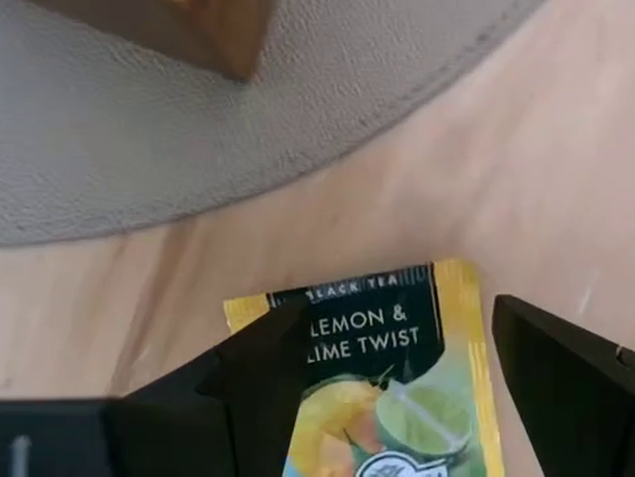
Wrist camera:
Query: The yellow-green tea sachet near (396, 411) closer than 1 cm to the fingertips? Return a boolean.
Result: False
